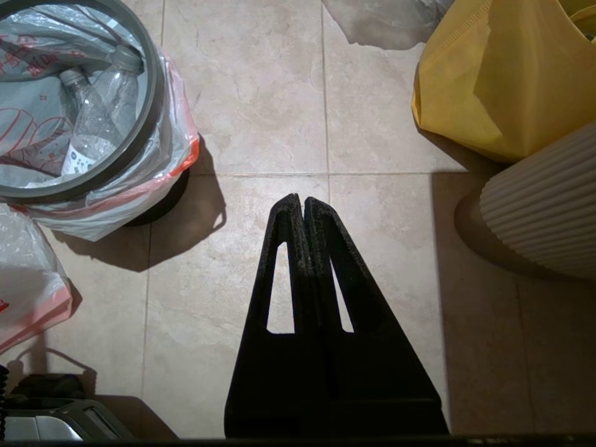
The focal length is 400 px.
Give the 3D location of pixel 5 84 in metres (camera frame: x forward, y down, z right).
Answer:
(0.467, -0.172, -0.363)

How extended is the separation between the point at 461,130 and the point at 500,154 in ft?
0.226

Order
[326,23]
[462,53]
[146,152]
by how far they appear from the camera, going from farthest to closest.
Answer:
[326,23] → [462,53] → [146,152]

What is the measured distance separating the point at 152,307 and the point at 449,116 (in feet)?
1.852

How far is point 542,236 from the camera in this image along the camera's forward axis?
511mm

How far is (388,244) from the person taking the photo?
2.231ft

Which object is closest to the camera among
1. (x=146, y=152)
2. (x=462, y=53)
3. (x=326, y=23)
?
(x=146, y=152)

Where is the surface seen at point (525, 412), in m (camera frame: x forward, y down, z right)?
(0.635, 0.292, 0.350)

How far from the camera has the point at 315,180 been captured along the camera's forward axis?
695 mm

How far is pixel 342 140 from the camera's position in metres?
0.711

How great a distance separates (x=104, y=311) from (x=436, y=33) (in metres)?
0.697

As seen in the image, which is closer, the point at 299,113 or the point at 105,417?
the point at 105,417

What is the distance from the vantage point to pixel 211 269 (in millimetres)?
655

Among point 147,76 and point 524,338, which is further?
point 524,338

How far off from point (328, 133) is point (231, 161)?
17.8cm

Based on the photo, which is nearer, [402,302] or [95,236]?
[95,236]

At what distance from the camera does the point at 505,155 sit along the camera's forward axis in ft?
2.018

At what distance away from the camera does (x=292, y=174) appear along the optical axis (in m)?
0.696

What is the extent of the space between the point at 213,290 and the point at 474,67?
1.686 feet

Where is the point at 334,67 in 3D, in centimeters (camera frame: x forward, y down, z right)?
(73.5, -28.5, 6.5)

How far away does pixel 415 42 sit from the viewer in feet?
2.439

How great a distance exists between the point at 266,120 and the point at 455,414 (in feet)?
1.878

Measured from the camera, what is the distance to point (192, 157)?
0.432 meters
